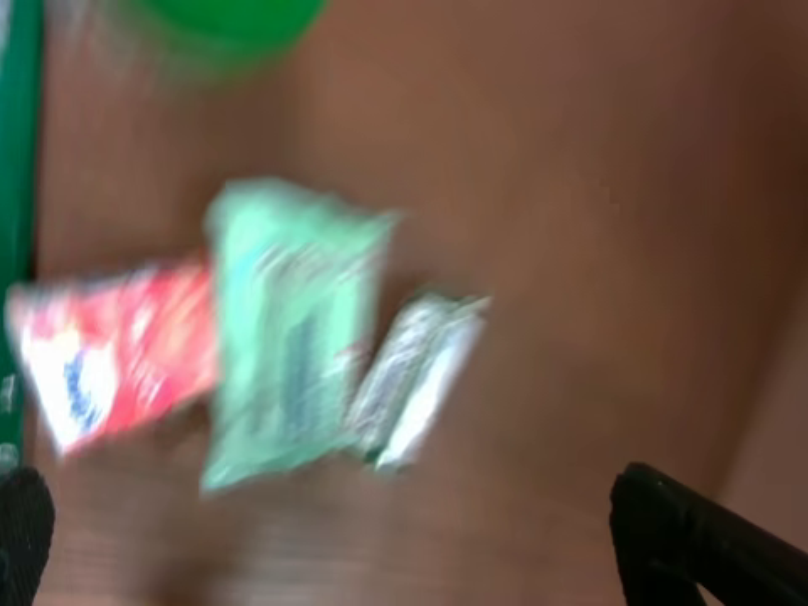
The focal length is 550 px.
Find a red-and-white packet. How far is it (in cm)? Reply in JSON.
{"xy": [115, 337], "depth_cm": 20.2}
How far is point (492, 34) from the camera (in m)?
0.317
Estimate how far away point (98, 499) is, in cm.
23.5
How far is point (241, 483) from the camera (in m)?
0.274
